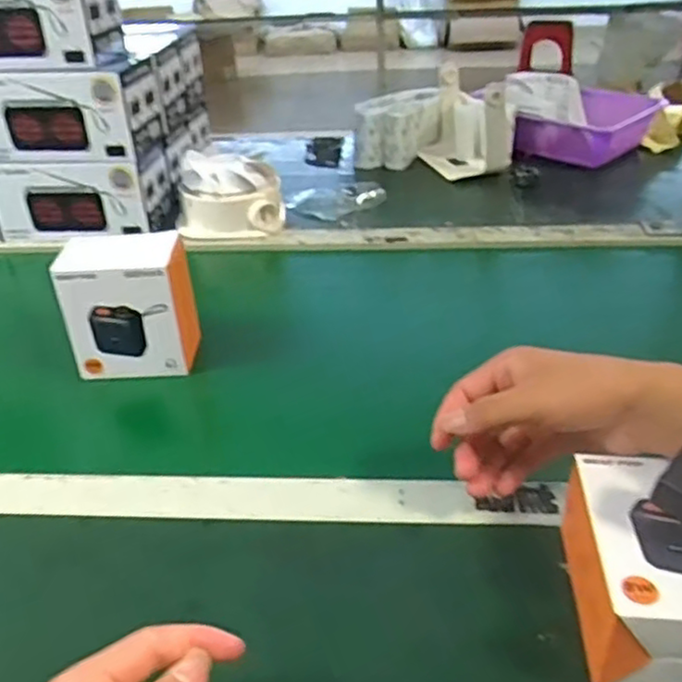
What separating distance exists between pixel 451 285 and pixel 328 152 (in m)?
0.298

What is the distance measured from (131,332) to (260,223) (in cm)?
29.8

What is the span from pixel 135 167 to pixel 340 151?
1.292 feet

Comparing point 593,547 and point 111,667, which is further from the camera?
point 593,547

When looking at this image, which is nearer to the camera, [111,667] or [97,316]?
[111,667]

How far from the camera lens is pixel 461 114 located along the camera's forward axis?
99.7cm

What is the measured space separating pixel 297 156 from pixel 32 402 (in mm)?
533

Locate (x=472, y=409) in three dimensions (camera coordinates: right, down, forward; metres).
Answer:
(0.081, 0.042, 0.421)

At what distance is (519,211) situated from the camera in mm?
881

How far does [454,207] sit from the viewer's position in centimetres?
96.2

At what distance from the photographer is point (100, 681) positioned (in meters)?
0.293

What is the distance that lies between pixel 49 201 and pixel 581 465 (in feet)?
2.273

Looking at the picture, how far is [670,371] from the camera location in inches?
14.58

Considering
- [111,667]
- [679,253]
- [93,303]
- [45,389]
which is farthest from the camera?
[45,389]

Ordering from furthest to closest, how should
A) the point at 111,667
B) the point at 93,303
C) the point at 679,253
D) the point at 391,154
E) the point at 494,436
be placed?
1. the point at 391,154
2. the point at 679,253
3. the point at 93,303
4. the point at 494,436
5. the point at 111,667

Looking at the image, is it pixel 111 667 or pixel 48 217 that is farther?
pixel 48 217

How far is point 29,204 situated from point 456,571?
0.679 meters

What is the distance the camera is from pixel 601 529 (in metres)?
0.363

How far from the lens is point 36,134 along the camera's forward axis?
2.572 ft

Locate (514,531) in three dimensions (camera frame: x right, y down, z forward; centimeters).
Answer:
(11.1, 12.2, 44.2)

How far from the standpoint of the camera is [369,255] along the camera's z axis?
0.954 m

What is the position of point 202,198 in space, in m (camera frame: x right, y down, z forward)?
(-0.170, -0.175, 0.835)

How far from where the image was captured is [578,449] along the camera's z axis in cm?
42.6
